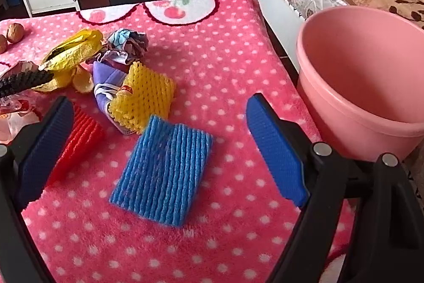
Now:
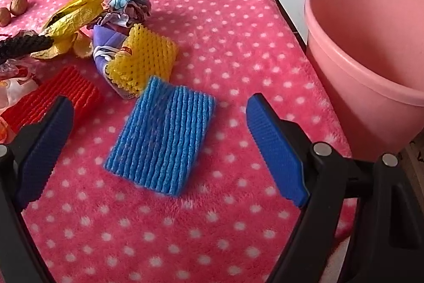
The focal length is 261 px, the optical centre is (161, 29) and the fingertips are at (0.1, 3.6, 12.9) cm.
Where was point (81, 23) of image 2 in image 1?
[81, 59]
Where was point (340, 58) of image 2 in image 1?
[330, 95]
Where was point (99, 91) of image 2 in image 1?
[100, 126]
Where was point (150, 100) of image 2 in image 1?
[151, 138]
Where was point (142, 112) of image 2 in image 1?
[144, 149]
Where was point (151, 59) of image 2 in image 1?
[151, 97]
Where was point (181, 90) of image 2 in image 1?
[180, 128]
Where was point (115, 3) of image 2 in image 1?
[113, 39]
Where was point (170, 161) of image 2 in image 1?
[172, 194]
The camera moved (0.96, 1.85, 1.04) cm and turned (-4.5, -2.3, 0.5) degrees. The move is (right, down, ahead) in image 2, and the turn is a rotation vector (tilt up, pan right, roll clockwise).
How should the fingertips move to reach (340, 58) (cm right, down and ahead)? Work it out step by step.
Match in image 1: (330, 95)
Lens distortion: too large to triangulate
Depth by eye: about 17.4 cm
Right of the camera: about 14.5 cm
Down from the camera: about 2.4 cm
From the fingertips = (right, down, depth) - fingertips = (14.5, 2.4, 17.4) - (0.1, 3.6, 12.9) = (14.4, -1.2, 4.5) cm
Would the fingertips close on that exact spot? no
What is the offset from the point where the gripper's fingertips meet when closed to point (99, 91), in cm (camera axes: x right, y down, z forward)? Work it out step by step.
Match in image 1: (100, 126)
Lens distortion: too large to triangulate
Depth by eye: about 22.4 cm
Right of the camera: about -5.5 cm
Down from the camera: about 5.5 cm
From the fingertips = (right, down, depth) - fingertips = (-5.5, 5.5, 22.4) - (0.1, 3.6, 12.9) = (-5.6, 1.9, 9.5) cm
Would the fingertips close on that exact spot? no
